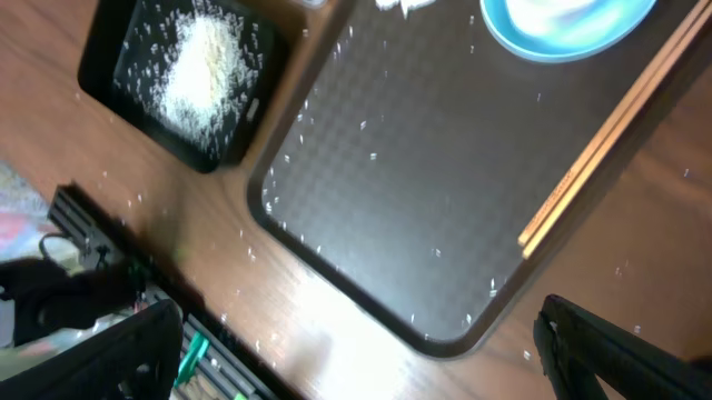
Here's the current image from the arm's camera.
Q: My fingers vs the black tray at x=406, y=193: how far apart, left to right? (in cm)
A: Right 5.2 cm
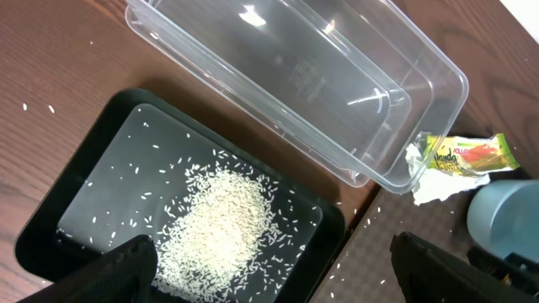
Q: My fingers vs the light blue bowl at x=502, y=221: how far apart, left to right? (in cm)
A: Right 29.6 cm
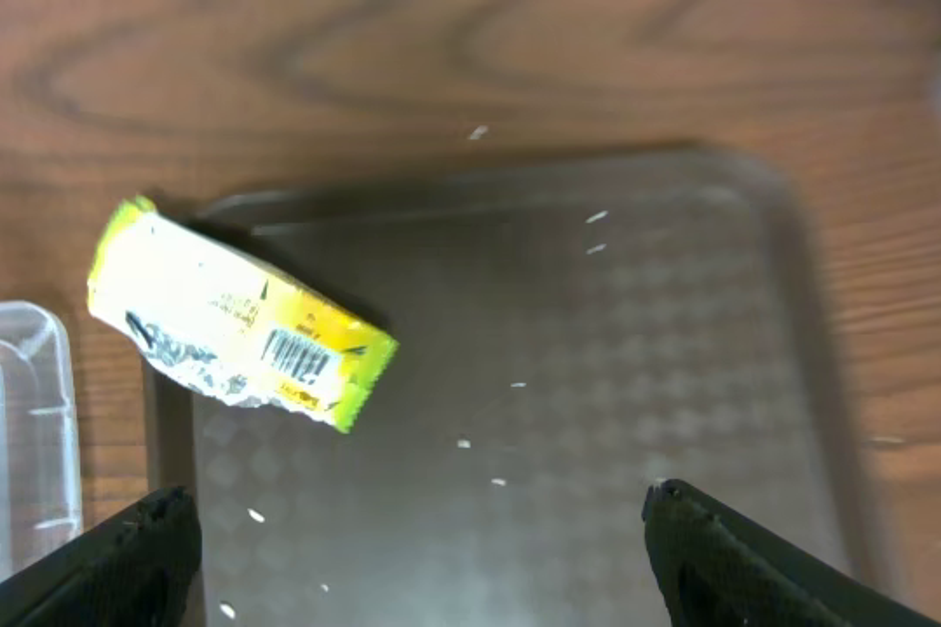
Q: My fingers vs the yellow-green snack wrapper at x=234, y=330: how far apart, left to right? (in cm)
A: Left 7.2 cm
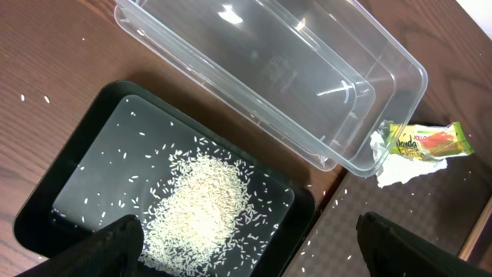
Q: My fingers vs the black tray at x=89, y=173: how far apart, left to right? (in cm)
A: Left 17.5 cm
